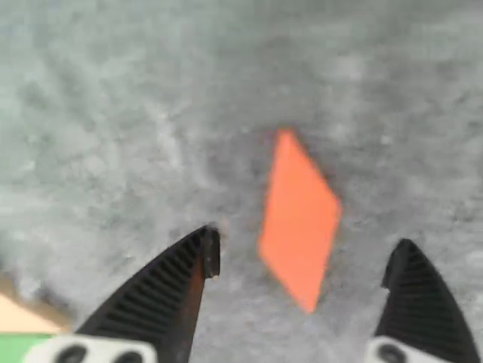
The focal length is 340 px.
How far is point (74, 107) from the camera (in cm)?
12.4
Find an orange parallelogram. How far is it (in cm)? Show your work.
Position in the image: (299, 219)
Edges: (265, 215), (337, 228)
Size in pixels = √((337 − 265)² + (228 − 215)²) = 73 px
Physical size ≈ 3.0 cm
Depth = focal length × physical size ÷ size in pixels = 340 × 3.0 ÷ 73 = 14.0 cm
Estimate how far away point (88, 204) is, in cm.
13.9
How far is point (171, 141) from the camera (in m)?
0.13
